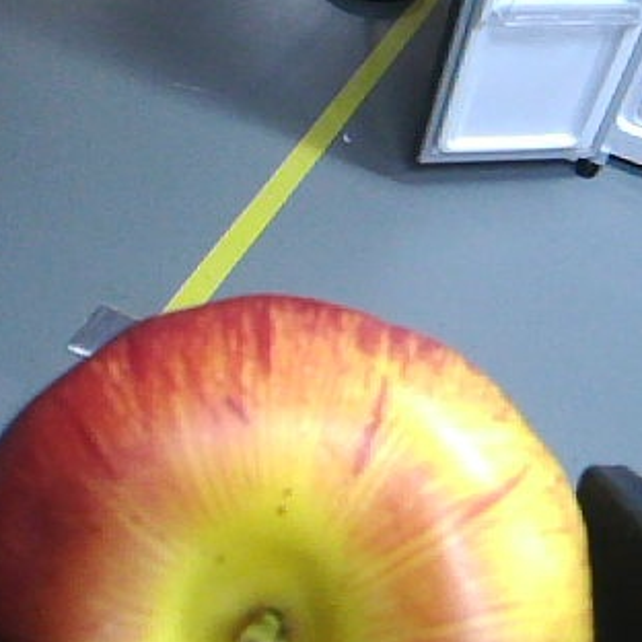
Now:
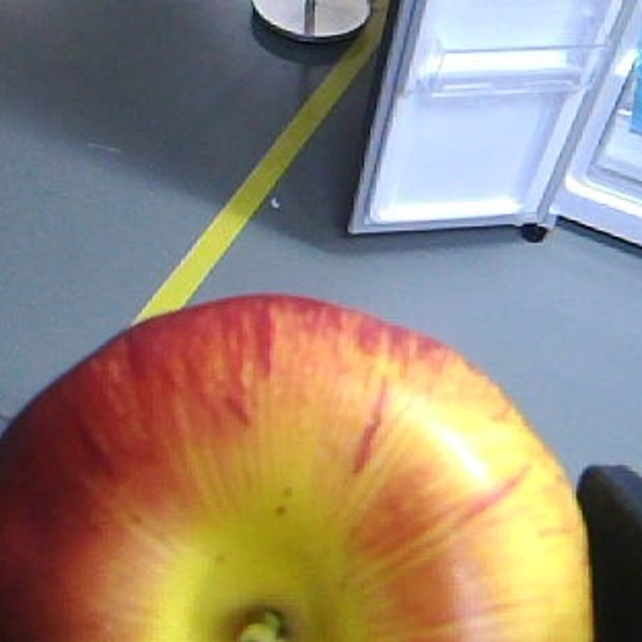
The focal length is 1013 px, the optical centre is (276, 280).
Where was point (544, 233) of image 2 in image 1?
[596, 169]
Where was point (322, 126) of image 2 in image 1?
[386, 72]
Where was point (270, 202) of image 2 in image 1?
[342, 138]
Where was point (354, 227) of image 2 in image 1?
[423, 157]
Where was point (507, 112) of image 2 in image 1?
[569, 47]
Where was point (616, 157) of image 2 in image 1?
out of view
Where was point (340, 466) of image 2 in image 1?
moved
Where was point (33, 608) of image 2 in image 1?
on the gripper
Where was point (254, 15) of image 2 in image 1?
out of view
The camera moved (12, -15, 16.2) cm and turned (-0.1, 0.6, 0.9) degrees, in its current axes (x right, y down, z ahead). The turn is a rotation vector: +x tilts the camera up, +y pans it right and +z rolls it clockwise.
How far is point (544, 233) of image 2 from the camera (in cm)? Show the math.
In image 1: (596, 169)
Lens distortion: small
With the camera's turn undone = (596, 169) rotated by (0.1, -0.6, -0.9) degrees = (583, 163)
Parallax in y = 163 - 233 = -70 px
Pixels from centre = 163 - 280 = -117 px
Depth = (focal length · move down - pixels from centre · move ahead) / parallax = (1013 · (-15) - (-117) · 16.2) / (-70) = (-15195 - (-1895.4)) / (-70) = -13299.6 / (-70) = 190.0 cm
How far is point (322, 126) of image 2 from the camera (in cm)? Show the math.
In image 1: (386, 72)
Lens distortion: small
With the camera's turn undone = (386, 72) rotated by (0.1, -0.6, -0.9) degrees = (372, 69)
Parallax in y = 69 - 126 = -57 px
Pixels from centre = 69 - 280 = -211 px
Depth = (focal length · move down - pixels from centre · move ahead) / parallax = (1013 · (-15) - (-211) · 16.2) / (-57) = (-15195 - (-3418.2)) / (-57) = -11776.8 / (-57) = 206.6 cm
